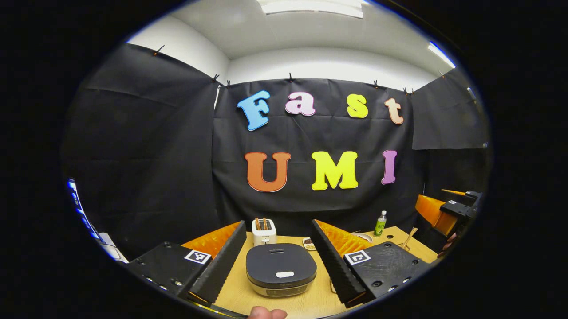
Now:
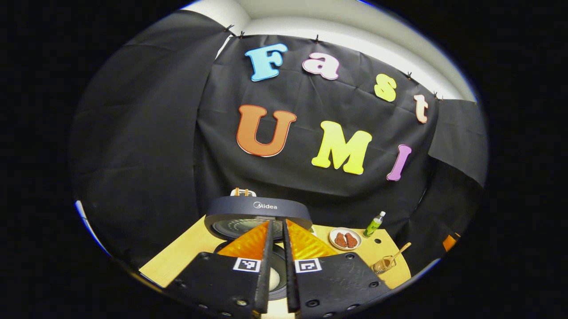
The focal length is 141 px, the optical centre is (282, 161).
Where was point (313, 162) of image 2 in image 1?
[313, 187]
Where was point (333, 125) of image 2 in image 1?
[321, 154]
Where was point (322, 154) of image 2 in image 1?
[318, 179]
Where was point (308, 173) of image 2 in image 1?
[311, 197]
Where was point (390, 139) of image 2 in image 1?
[374, 150]
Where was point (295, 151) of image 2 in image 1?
[296, 182]
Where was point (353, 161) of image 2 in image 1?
[346, 178]
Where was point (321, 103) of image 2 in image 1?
[307, 137]
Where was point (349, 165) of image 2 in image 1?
[344, 182]
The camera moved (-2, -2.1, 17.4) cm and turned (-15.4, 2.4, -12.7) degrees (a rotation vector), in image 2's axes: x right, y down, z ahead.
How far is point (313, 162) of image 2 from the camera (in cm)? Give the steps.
In image 1: (313, 187)
Lens distortion: small
Without the rotation = (313, 187) rotated by (15.4, -2.4, 12.7) degrees = (304, 154)
Shift in x = 304 - 313 = -9 px, too small to triangulate
Estimated depth ≈ 76.1 cm
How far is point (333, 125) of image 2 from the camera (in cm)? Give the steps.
In image 1: (321, 154)
Lens distortion: too large to triangulate
Estimated depth ≈ 71.0 cm
